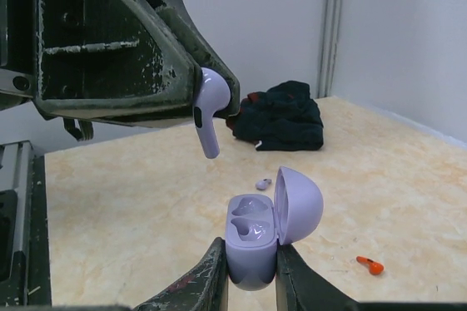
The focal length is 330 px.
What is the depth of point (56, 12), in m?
0.13
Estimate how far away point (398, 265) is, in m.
0.38
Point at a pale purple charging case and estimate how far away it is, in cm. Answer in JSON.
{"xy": [260, 223], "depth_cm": 13.4}
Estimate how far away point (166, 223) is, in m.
0.44
